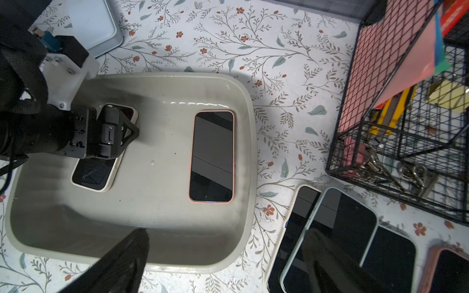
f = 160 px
**Question:** What advance is still needed to bring the fingertips level with the pink-cased phone at (x=211, y=155) (inches)?
**Answer:** 7.2

**Question:** What is the fingertip distance to the phones at (x=342, y=228) (inches)?
**Answer:** 8.5

**Question:** In this wrist-cam shot, is the pink-cased phone at (x=211, y=155) right of the fingers?
**Answer:** no

